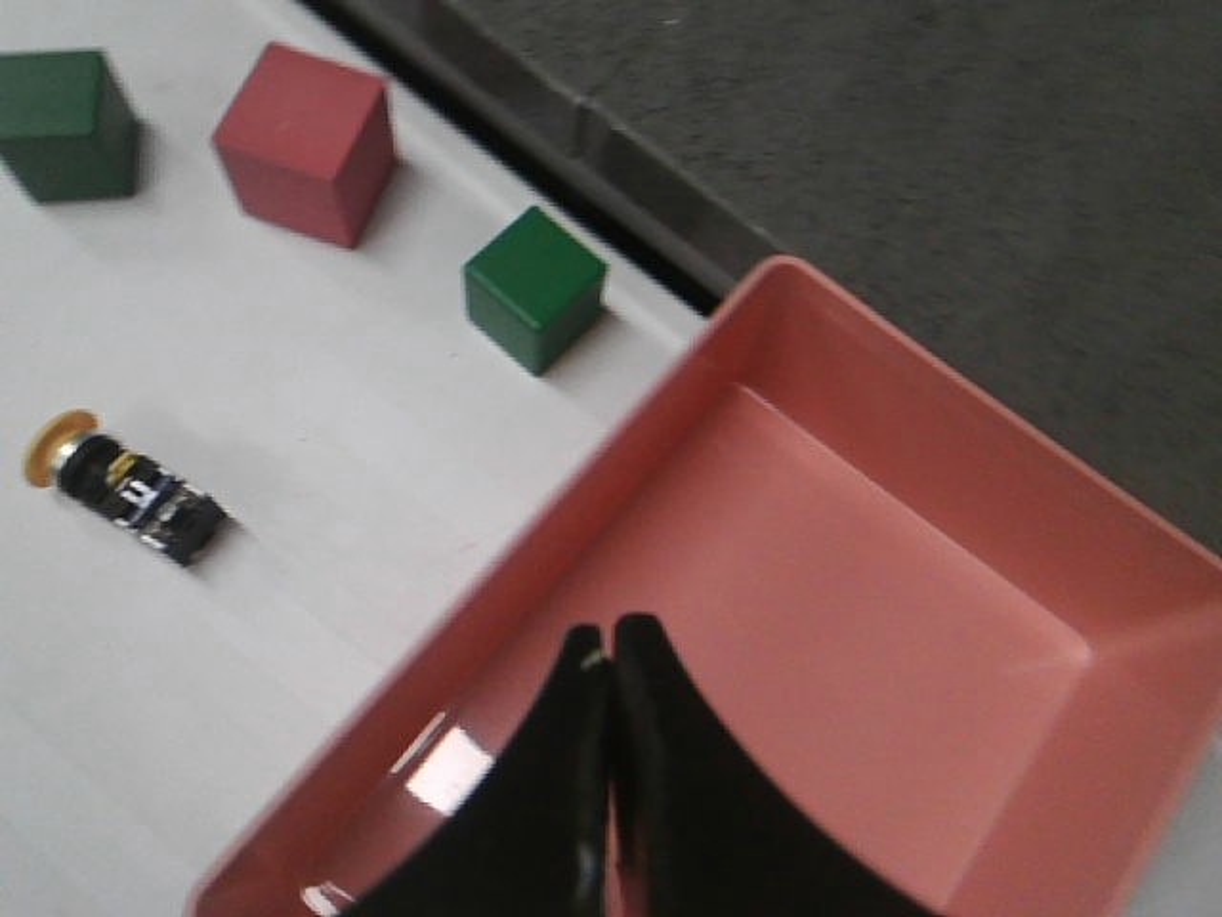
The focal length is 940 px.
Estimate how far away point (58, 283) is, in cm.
45.5
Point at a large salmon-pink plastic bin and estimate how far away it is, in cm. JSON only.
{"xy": [961, 644], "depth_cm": 43.5}
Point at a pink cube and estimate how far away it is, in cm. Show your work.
Pixel: (302, 142)
Edge pixels: (224, 115), (391, 171)
Size in the image = sqrt((391 - 224)^2 + (171 - 115)^2) = 176 px
Physical size ≈ 8.4 cm
Distance = focal length * physical size / size in the image = 940 * 8.4 / 176 = 44.9 cm
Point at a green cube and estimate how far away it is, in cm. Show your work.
Pixel: (531, 281)
Edge pixels: (489, 244), (580, 334)
Size in the image = sqrt((580 - 489)^2 + (334 - 244)^2) = 128 px
Physical size ≈ 6.2 cm
Distance = focal length * physical size / size in the image = 940 * 6.2 / 128 = 45.5 cm
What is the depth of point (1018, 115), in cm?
43.3
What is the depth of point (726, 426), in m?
0.458
